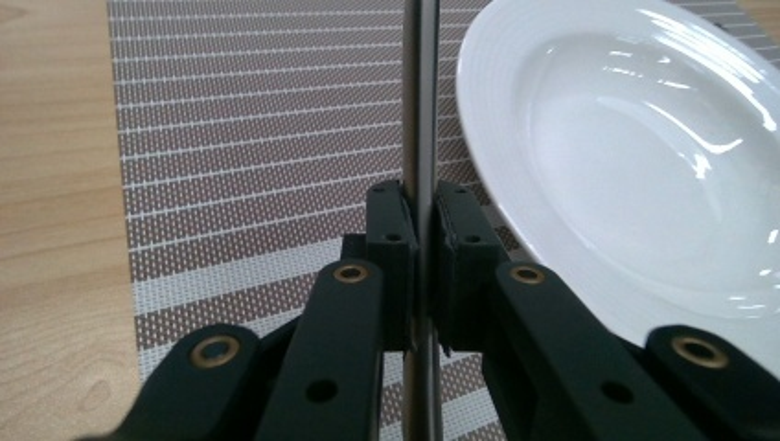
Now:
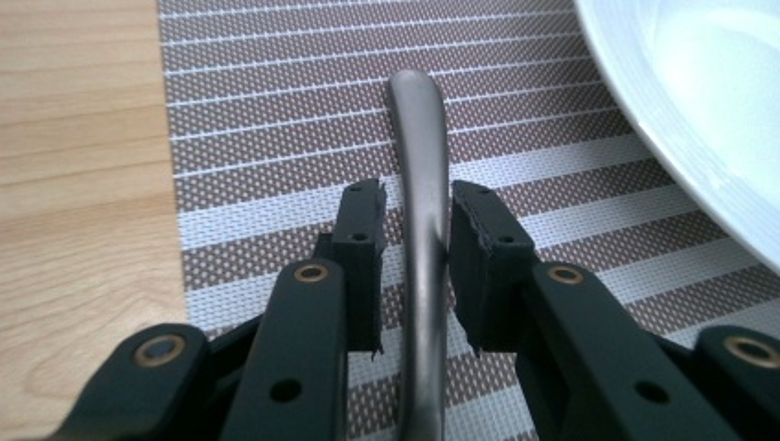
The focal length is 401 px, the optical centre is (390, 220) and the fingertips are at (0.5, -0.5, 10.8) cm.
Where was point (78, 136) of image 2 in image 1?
[41, 218]
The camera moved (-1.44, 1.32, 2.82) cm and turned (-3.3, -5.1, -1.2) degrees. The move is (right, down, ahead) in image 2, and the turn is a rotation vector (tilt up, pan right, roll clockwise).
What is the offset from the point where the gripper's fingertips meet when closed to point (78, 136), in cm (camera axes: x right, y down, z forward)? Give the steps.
Same point in image 1: (41, 218)
Lens distortion: small
Corrected for the turn = (41, 218) rotated by (3.3, 5.1, 1.2) degrees = (99, 189)
Parallax in y = 189 − 136 = 53 px
Pixels from centre = 189 − 220 = -31 px
Depth = (focal length × move down − pixels from centre × move ahead) ÷ parallax = (401 × 1.32 − (-31) × 2.82) ÷ 53 = (529.32 − (-87.42)) ÷ 53 = 616.74 ÷ 53 = 11.6 cm
Right of the camera = (x − centre x) × depth ÷ focal length = (78 − 390) × 11.6 ÷ 401 = -9.0 cm
Down from the camera = (y − centre y) × depth ÷ focal length = (136 − 220) × 11.6 ÷ 401 = -2.4 cm
From the fingertips = (right, down, depth) − fingertips = (-9.0, -2.4, 11.6) − (0.5, -0.5, 10.8) = (-9.5, -1.9, 0.8) cm
Would the fingertips close on that exact spot? no
